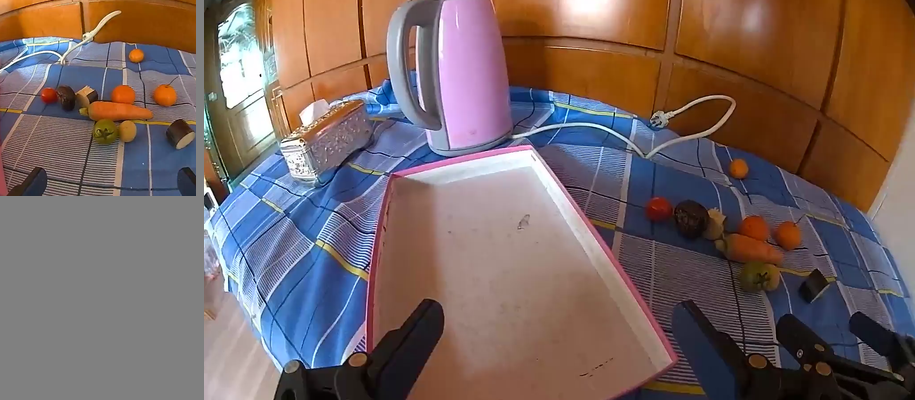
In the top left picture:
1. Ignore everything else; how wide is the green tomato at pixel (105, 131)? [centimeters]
3.2
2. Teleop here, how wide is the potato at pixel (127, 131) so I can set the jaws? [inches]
0.9
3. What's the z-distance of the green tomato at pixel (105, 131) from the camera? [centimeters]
19.3
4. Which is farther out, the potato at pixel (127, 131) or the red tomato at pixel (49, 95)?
red tomato
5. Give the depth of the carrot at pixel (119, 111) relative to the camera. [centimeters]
22.8
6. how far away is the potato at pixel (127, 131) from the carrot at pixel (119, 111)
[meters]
0.035
